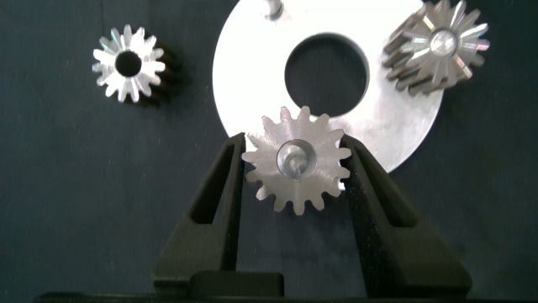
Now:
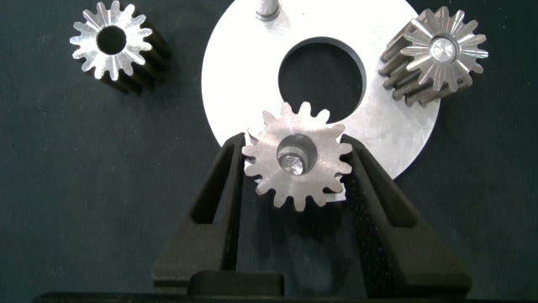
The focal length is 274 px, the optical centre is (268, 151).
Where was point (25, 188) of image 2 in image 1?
[73, 198]
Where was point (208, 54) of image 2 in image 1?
[217, 61]
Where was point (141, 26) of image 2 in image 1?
[153, 48]
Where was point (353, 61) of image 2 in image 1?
[356, 54]
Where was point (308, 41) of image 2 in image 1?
[312, 38]
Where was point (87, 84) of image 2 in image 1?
[111, 102]
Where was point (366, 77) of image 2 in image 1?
[369, 69]
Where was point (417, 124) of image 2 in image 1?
[420, 112]
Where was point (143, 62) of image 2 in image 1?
[158, 82]
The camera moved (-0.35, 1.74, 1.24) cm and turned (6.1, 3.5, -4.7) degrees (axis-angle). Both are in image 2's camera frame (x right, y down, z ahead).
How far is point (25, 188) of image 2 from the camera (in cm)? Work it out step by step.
In image 1: (73, 198)
Lens distortion: small
With the camera's turn undone = (73, 198) rotated by (-6.1, -3.5, 4.7) degrees = (37, 214)
Shift in y = 214 - 188 = 26 px
Pixels from centre = 214 - 151 = 63 px
Depth = (focal length · move down - pixels from centre · move ahead) / shift = (274 · 1.74 - 63 · 1.24) / 26 = (476.76 - 78.12) / 26 = 398.64 / 26 = 15.3 cm
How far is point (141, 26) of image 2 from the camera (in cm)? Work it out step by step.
In image 1: (153, 48)
Lens distortion: small
With the camera's turn undone = (153, 48) rotated by (-6.1, -3.5, 4.7) degrees = (145, 68)
Shift in y = 68 - 26 = 42 px
Pixels from centre = 68 - 151 = -83 px
Depth = (focal length · move down - pixels from centre · move ahead) / shift = (274 · 1.74 - (-83) · 1.24) / 42 = (476.76 - (-102.92)) / 42 = 579.68 / 42 = 13.8 cm
